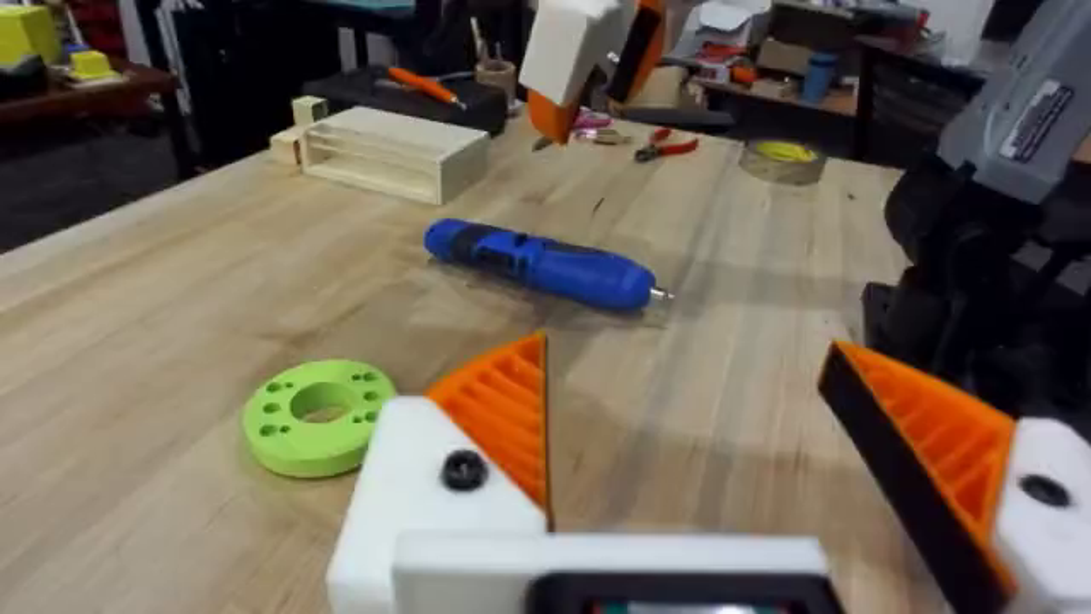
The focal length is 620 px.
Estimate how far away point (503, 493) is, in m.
0.13
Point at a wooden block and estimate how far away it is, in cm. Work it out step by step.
Position in the image: (406, 156)
Edges: (303, 136), (482, 172)
Size in pixels = √((482 − 303)² + (172 − 136)²) = 183 px
Real size ≈ 20.6 cm
Depth = focal length × real size ÷ size in pixels = 620 × 20.6 ÷ 183 = 69.8 cm
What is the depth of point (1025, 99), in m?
0.35
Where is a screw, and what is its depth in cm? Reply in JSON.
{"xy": [464, 474], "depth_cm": 12.9}
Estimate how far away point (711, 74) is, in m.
2.22
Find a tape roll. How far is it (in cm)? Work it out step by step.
Position in the image: (786, 162)
Edges: (742, 158), (823, 167)
Size in pixels = √((823 − 742)² + (167 − 158)²) = 81 px
Real size ≈ 10.1 cm
Depth = focal length × real size ÷ size in pixels = 620 × 10.1 ÷ 81 = 77.3 cm
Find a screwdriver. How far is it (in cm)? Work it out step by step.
Position in the image: (585, 273)
Edges: (425, 235), (673, 297)
Size in pixels = √((673 − 425)² + (297 − 235)²) = 256 px
Real size ≈ 22.3 cm
Depth = focal length × real size ÷ size in pixels = 620 × 22.3 ÷ 256 = 54.0 cm
